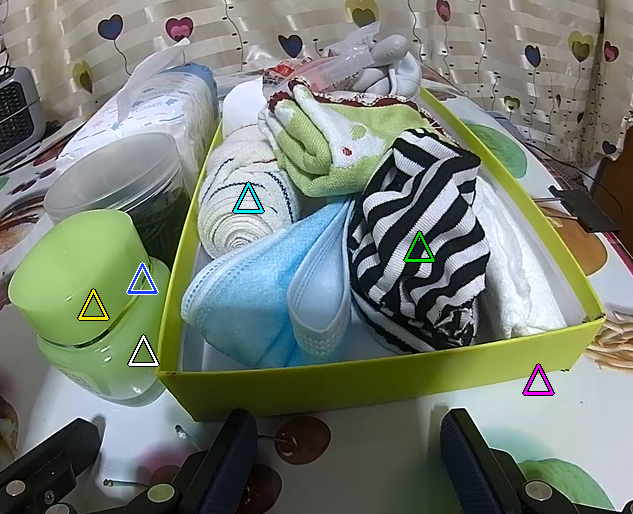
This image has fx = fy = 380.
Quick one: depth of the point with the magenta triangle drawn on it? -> Maybe 4.8 inches.
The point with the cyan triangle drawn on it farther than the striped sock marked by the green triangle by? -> About 1.2 inches.
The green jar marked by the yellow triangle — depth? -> Depth: 3.8 inches.
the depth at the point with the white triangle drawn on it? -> Looks like 4.5 inches.
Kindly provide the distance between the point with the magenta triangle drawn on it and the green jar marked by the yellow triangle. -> Roughly 6.2 inches.
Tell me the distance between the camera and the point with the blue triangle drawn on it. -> 4.6 inches, roughly.
